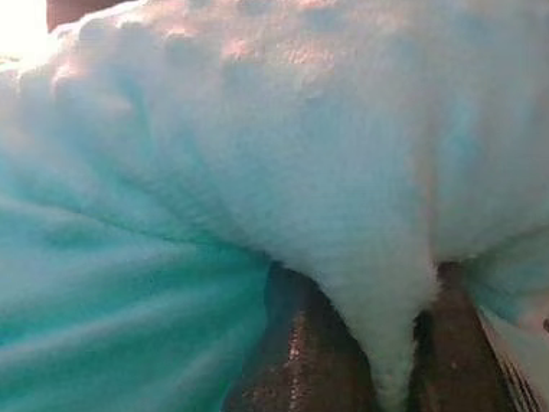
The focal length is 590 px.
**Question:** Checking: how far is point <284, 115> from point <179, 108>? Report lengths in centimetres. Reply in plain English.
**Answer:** The 3D distance between point <284, 115> and point <179, 108> comes to 2.2 centimetres.

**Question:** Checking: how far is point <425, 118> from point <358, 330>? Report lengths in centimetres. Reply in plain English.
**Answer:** The 3D distance between point <425, 118> and point <358, 330> comes to 3.1 centimetres.

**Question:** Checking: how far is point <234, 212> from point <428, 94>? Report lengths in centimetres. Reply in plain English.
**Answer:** The 3D distance between point <234, 212> and point <428, 94> comes to 3.2 centimetres.

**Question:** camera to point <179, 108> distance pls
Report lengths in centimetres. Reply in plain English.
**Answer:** Along the camera's viewing axis, point <179, 108> is 9.3 centimetres out.

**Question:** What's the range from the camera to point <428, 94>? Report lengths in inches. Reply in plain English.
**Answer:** Along the camera's viewing axis, point <428, 94> is 3.2 inches out.

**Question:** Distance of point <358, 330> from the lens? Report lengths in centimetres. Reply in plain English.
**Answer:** Point <358, 330> appears at a camera distance of 6.5 centimetres.

